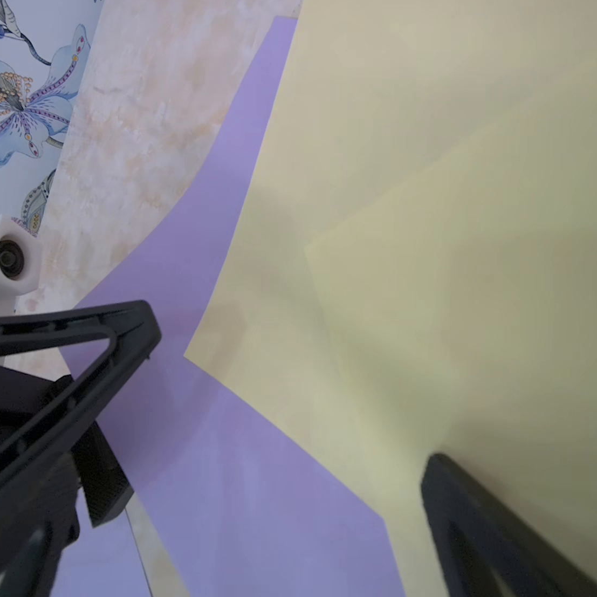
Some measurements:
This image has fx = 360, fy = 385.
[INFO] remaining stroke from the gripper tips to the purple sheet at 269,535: 1.5 cm
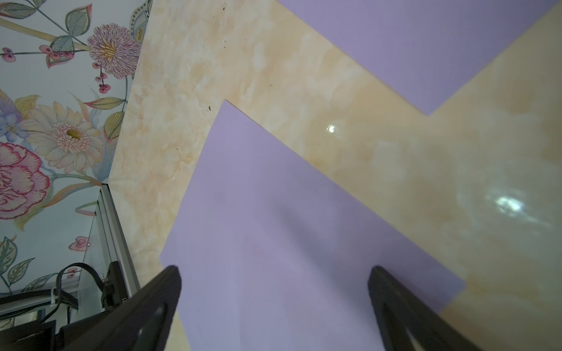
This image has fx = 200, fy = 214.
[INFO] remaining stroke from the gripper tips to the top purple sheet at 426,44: 4.6 cm
